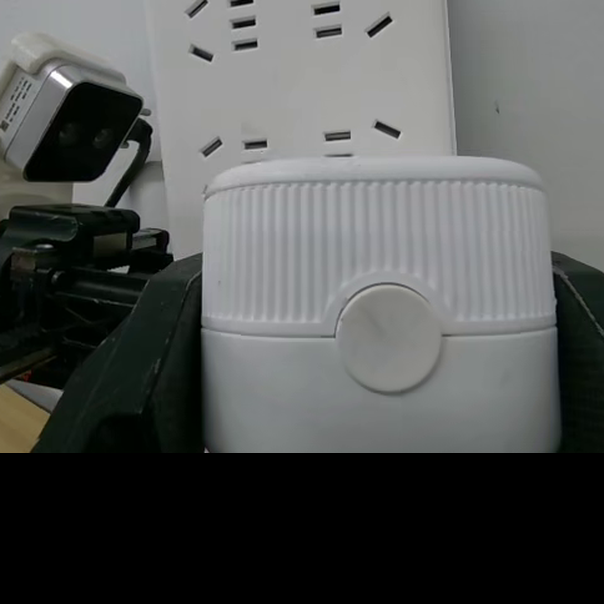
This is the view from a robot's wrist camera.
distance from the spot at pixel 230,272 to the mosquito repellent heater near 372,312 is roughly 0.021 metres
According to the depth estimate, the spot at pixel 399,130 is 0.127 metres from the camera.
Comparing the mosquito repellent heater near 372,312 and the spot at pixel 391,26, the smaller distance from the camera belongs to the mosquito repellent heater near 372,312.
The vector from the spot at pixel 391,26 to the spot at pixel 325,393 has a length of 0.097 metres.
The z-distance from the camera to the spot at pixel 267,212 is 0.070 metres.
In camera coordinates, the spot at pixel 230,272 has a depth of 0.071 metres.
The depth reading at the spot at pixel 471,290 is 0.067 metres.
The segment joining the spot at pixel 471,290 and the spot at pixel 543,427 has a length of 0.023 metres.
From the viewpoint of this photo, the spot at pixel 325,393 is 0.067 metres away.
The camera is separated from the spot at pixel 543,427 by 0.069 metres.
